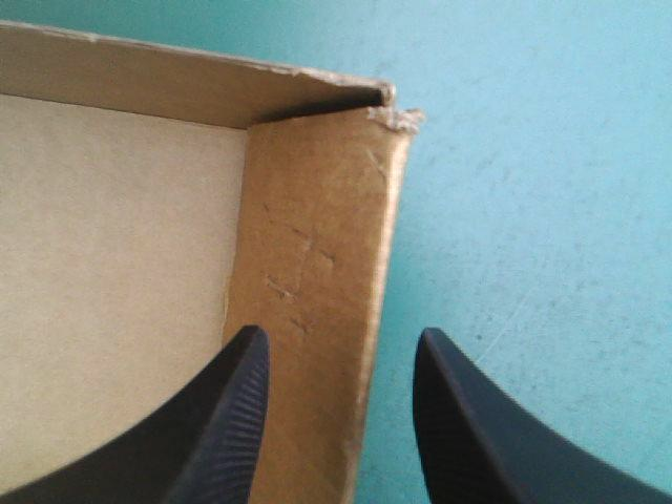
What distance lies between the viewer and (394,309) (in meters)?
0.224

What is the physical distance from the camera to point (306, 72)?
0.118 meters

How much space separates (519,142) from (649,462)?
5.83 inches

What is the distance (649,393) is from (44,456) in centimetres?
26.3

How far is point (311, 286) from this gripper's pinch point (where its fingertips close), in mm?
27

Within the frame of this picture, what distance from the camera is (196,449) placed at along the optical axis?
0.232 ft

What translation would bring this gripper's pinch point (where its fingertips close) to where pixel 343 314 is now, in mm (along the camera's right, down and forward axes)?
(1, -11, 4)

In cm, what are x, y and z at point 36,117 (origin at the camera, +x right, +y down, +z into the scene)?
(-12.8, -4.8, 22.5)

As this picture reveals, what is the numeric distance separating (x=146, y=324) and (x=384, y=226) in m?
0.152

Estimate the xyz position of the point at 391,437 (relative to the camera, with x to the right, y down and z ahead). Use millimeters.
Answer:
(24, 91, 227)

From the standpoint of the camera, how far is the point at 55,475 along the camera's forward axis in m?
0.064

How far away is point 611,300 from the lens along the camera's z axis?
22.1 centimetres

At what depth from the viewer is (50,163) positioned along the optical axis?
22.6 cm

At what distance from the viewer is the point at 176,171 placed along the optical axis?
22.4 centimetres

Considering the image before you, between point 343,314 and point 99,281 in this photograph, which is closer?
point 343,314

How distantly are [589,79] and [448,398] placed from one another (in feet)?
0.580

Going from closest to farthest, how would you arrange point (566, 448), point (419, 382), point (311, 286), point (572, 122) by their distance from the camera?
point (566, 448)
point (419, 382)
point (311, 286)
point (572, 122)

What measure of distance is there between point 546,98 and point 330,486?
0.566ft

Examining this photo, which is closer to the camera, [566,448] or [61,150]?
[566,448]

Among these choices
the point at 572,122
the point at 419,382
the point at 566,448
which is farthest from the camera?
the point at 572,122

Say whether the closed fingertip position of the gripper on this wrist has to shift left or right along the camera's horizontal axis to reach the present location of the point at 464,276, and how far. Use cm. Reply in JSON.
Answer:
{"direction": "right", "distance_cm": 5.4}

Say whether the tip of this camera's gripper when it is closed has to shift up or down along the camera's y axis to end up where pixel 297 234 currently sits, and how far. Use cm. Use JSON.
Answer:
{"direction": "up", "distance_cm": 3.0}

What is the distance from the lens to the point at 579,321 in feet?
0.728

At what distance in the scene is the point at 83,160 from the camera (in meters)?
0.225

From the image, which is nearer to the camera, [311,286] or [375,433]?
[311,286]

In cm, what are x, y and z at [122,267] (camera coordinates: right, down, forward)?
(-9.2, 1.7, 22.7)

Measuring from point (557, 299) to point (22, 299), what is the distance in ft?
0.757
